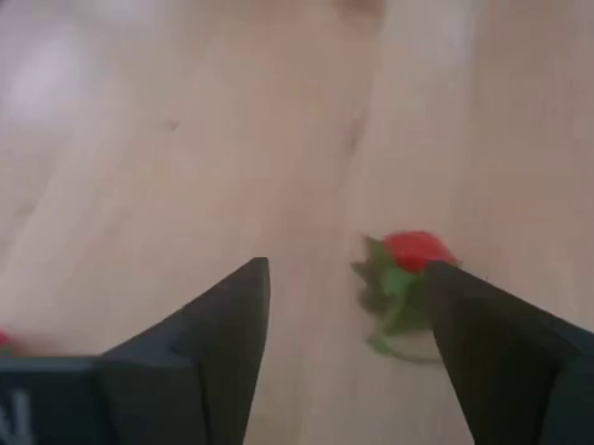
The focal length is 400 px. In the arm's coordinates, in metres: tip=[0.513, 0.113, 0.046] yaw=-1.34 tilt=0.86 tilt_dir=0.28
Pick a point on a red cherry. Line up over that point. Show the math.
Red cherry: at (415, 247)
Going straight down, the gripper lands at: (341, 331)
Offset right in the image ≈ 0.027 m
Offset up in the image ≈ 0.024 m
Image right, in the arm's axes = (cos(yaw), sin(yaw)) = (cos(-1.34), sin(-1.34)) = (0.229, -0.973)
Image up, in the arm's axes = (-sin(yaw), cos(yaw)) = (0.973, 0.229)
Move = offset right · image right + offset up · image up = 0.027 · (0.229, -0.973) + 0.024 · (0.973, 0.229) = (0.030, -0.021) m
Goal = tip + move = (0.513, 0.113) + (0.030, -0.021) = (0.543, 0.092) m
Distance to move = √(0.030² + (-0.021)²) = 0.037 m
Lined up before the move (within 0.02 m)? 0.037 ≥ 0.02, so no
